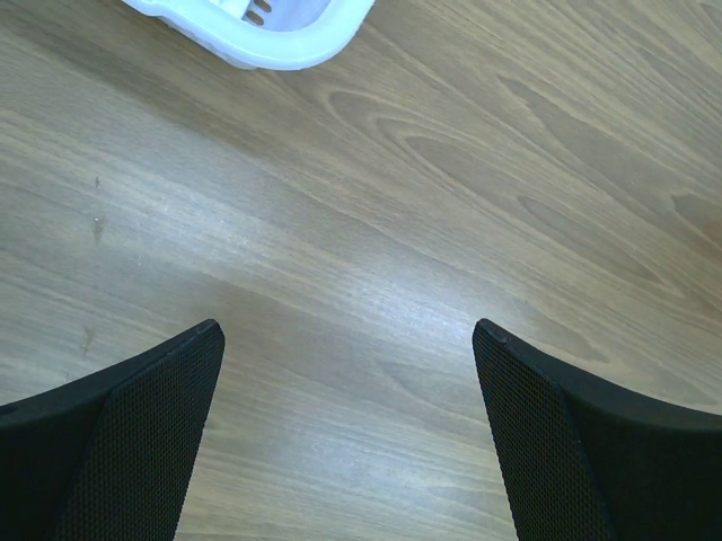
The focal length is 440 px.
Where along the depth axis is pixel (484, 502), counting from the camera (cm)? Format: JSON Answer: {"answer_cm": 31.4}
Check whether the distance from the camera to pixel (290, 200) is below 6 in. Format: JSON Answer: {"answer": false}
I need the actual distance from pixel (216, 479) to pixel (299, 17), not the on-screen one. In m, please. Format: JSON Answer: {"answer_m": 0.265}
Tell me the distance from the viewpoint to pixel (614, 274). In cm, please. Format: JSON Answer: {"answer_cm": 35.0}
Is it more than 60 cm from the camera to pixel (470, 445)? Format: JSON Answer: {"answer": false}
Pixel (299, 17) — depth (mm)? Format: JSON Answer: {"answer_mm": 236}
